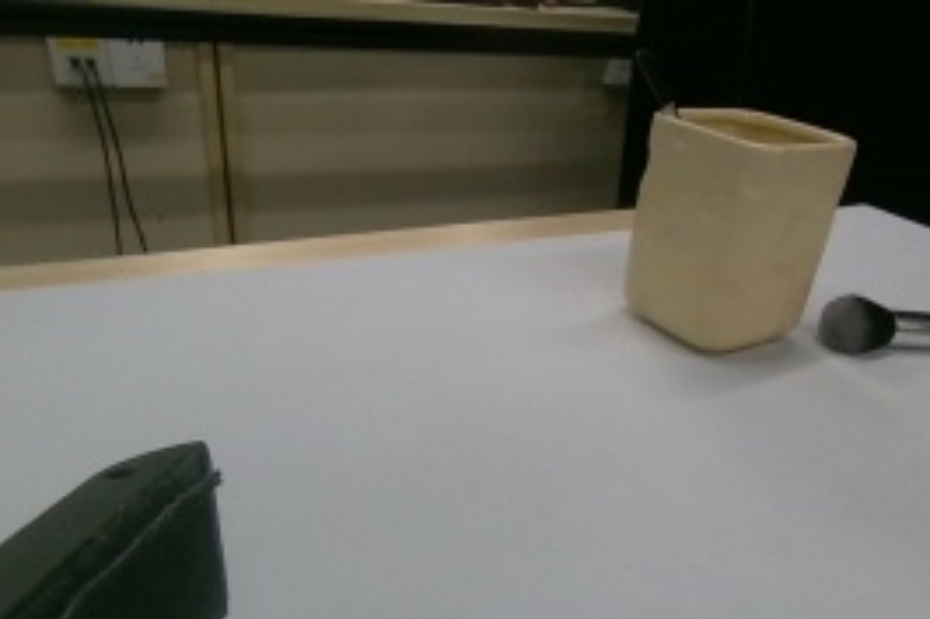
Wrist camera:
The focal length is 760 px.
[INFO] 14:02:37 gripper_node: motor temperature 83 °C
<question>Would a 20 centimetres slot accommodate the cup at (732,222) widthwise?</question>
<answer>yes</answer>
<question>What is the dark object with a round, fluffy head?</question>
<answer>A makeup brush</answer>
<question>How far does the cup at (732,222) lie from the point of view of this shot?</question>
<answer>about 35.7 centimetres</answer>
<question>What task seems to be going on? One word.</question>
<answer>Grasping</answer>
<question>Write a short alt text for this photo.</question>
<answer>A cream-colored angular cup and a dark brush sit on a pale tabletop, with a dark gripper finger in the corner.</answer>
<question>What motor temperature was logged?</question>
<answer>83 °C</answer>
